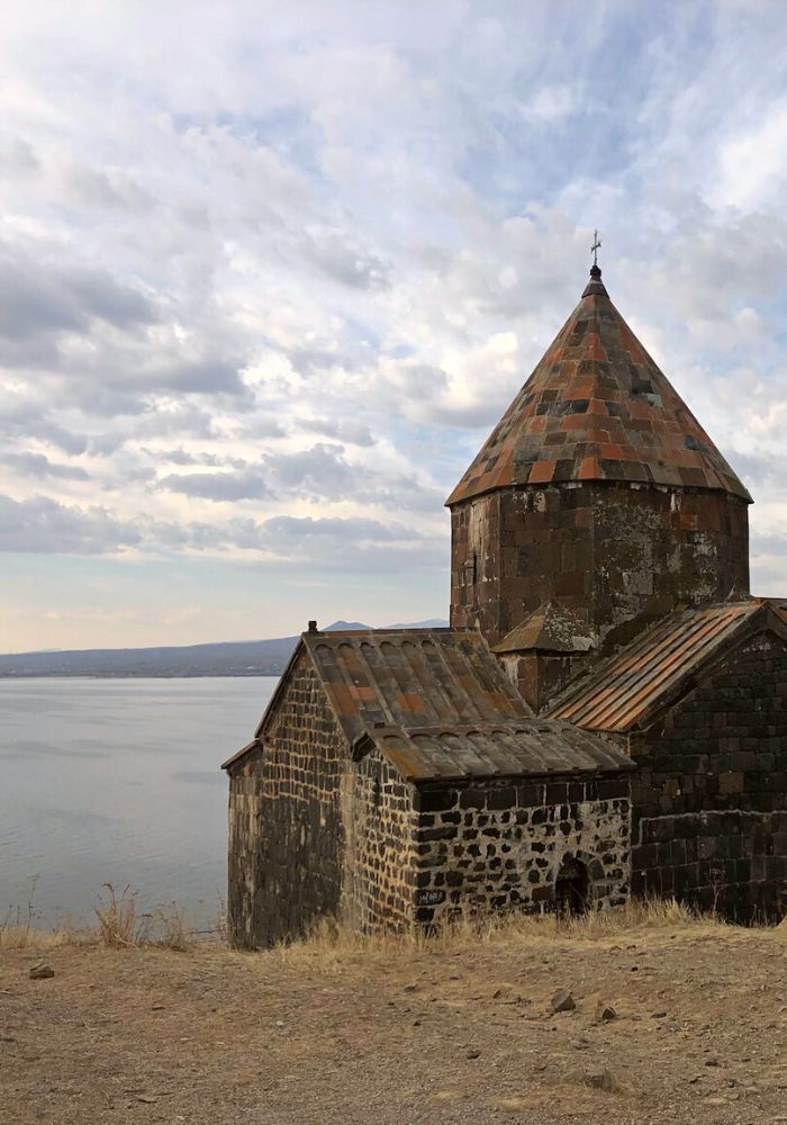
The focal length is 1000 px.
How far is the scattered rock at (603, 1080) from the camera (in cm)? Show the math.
Edge pixels: (582, 1078), (620, 1087)
Actual span ≈ 18.3 cm
Span in the image = √((620 − 582)² + (1087 − 1078)²) = 39 px
Depth = focal length × actual span / span in the image = 1000 × 18.3 / 39 = 469.2 cm
